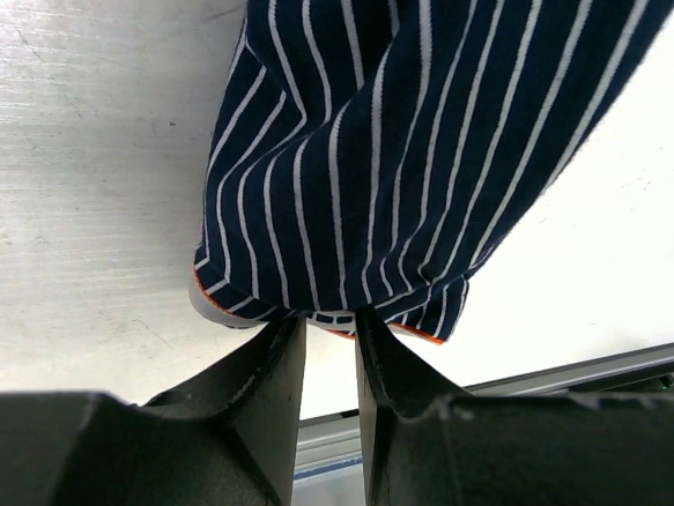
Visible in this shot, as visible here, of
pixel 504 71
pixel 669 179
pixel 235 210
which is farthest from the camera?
pixel 669 179

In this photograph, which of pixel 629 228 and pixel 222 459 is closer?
pixel 222 459

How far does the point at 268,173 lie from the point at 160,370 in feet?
0.364

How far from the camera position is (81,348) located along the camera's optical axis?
148mm

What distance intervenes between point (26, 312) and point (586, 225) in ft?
0.644

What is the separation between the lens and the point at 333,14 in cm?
7.8

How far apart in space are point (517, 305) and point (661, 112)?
102 millimetres

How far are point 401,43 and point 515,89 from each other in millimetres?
22

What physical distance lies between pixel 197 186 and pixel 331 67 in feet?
0.159

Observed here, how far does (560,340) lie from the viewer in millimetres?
266

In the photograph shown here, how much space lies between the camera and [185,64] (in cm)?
9.1

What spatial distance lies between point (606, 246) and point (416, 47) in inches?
6.41

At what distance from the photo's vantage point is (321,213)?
0.319 feet

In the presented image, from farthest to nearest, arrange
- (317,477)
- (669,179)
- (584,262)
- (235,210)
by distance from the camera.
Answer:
(317,477) > (584,262) > (669,179) > (235,210)

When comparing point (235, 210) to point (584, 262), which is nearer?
point (235, 210)

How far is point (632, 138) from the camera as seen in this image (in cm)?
14.6

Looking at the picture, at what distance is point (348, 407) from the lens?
25.0 cm

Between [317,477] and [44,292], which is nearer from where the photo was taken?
[44,292]

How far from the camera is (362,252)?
108 mm

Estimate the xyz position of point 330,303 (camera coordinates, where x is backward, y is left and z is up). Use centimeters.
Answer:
(-12.1, 0.2, -1.3)

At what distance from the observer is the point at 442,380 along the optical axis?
82mm

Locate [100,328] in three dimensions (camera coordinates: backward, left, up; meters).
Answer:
(-0.143, 0.075, -0.024)

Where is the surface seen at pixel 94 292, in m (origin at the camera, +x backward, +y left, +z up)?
(-0.131, 0.070, -0.011)
